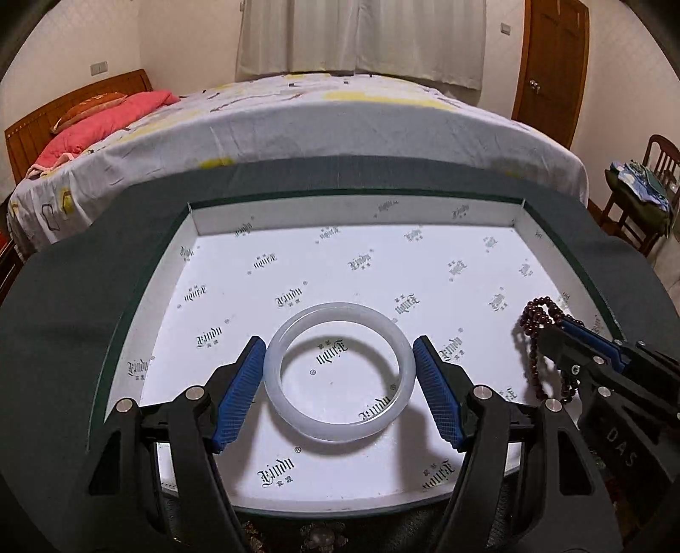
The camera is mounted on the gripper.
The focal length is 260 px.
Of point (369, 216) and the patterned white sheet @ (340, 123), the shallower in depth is point (369, 216).
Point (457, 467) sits 94 millimetres from the camera.
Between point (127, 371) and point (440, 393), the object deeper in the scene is point (127, 371).
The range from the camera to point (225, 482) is 88 millimetres.
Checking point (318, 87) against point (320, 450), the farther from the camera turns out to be point (318, 87).
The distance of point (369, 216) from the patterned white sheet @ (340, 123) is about 260 millimetres.
